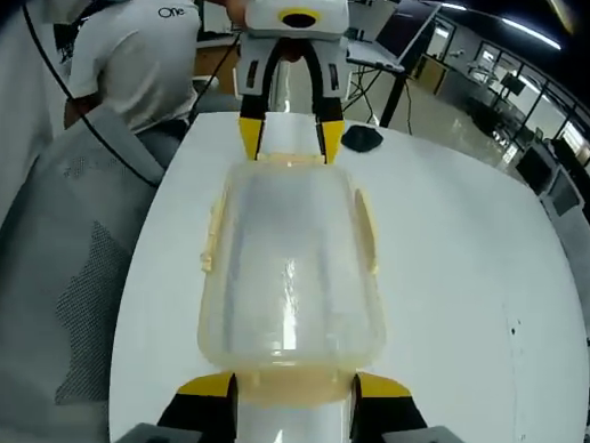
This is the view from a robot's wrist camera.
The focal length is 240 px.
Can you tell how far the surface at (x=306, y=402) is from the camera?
10.8 centimetres

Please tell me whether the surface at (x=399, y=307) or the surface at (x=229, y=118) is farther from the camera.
the surface at (x=229, y=118)

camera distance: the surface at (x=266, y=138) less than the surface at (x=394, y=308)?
nope

